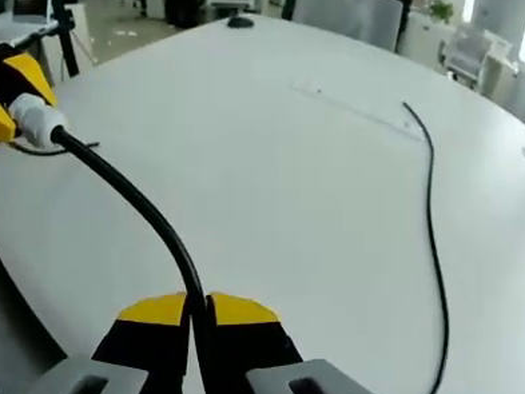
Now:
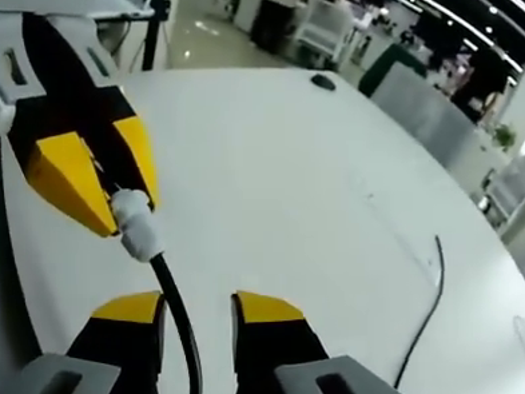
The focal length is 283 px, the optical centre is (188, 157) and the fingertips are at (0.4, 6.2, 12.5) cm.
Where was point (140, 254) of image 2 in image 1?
[38, 137]
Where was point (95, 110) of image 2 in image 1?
out of view
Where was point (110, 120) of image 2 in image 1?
[1, 61]
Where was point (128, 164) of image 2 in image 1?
[21, 83]
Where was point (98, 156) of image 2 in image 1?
out of view
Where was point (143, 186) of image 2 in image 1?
[37, 93]
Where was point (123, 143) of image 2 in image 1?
[13, 70]
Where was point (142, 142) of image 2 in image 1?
[31, 67]
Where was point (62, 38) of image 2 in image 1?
out of view
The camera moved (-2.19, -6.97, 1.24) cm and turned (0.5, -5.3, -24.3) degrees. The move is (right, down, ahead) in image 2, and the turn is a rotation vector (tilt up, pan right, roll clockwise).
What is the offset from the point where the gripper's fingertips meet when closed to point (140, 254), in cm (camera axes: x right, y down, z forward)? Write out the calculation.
Same point in image 1: (38, 137)
Lens distortion: noticeable, but triangulation still works here
With the camera's turn undone = (38, 137) rotated by (-0.5, 5.3, 24.3) degrees = (89, 88)
Parallax in y = 88 - 254 = -166 px
Pixels from centre = 88 - 157 = -69 px
Depth = (focal length * move down - pixels from centre * move ahead) / parallax = (283 * (-6.97) - (-69) * 1.24) / (-166) = (-1972.51 - (-85.56)) / (-166) = -1886.95 / (-166) = 11.4 cm
Right of the camera ≈ -2.0 cm
Down from the camera ≈ 4.1 cm
From the fingertips = (right, down, depth) - fingertips = (-2.0, 4.1, 11.4) - (0.4, 6.2, 12.5) = (-2.4, -2.1, -1.1) cm
If I closed now, would that point be between the fingertips? no
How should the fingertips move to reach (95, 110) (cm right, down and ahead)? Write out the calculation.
Same point in image 1: out of view, so can't triangulate
Depth by eye ≈ 13.9 cm
Right of the camera ≈ -4.8 cm
Down from the camera ≈ -2.4 cm
From the fingertips = (right, down, depth) - fingertips = (-4.8, -2.4, 13.9) - (0.4, 6.2, 12.5) = (-5.2, -8.6, 1.4) cm
If I closed now, would that point be between the fingertips? no
